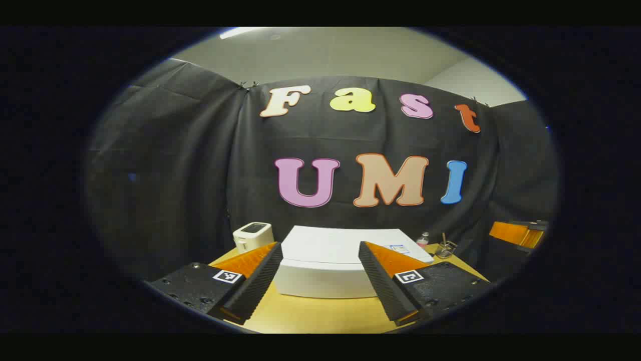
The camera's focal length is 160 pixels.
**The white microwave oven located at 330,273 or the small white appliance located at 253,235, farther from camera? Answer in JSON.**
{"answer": "small white appliance"}

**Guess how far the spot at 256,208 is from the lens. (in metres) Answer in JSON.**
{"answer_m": 0.797}

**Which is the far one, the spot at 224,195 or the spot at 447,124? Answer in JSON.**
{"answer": "spot at 224,195"}

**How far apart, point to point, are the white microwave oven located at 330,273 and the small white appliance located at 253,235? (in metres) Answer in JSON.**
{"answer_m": 0.439}

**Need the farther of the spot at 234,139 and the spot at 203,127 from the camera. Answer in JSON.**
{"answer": "spot at 234,139"}

